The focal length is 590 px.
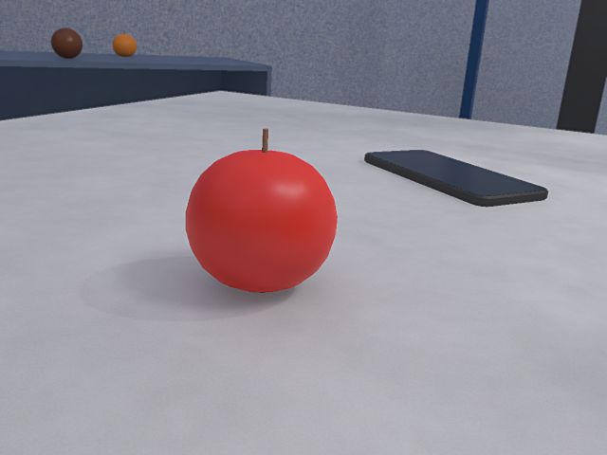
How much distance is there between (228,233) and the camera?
23.7cm

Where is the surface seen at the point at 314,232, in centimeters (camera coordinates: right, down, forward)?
(0.4, 0.2, 24.4)

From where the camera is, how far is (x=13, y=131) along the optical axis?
58.2 centimetres

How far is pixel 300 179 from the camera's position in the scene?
0.245 metres

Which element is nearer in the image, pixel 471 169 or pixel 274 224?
pixel 274 224

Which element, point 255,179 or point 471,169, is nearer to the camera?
point 255,179

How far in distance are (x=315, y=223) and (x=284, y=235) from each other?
0.051 feet

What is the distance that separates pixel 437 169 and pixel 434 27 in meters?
2.833

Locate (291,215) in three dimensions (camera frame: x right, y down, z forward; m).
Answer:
(-0.005, -0.005, 0.238)

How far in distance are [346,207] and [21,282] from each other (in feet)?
0.702

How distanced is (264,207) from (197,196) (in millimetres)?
32

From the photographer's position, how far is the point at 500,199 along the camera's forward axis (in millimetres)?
430

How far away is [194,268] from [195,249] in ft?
0.129

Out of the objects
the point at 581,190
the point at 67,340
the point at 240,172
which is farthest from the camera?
the point at 581,190

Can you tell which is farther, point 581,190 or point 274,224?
point 581,190

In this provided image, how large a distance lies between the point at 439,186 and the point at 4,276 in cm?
31.1

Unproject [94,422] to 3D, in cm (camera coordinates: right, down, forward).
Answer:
(-6.2, 5.8, 17.7)

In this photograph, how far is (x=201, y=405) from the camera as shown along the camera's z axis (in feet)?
0.617

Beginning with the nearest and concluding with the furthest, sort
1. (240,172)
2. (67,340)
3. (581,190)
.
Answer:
(67,340)
(240,172)
(581,190)

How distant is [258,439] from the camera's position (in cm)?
17.4

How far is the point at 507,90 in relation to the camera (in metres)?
3.523

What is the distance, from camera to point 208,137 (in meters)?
0.612

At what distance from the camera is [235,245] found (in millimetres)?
237
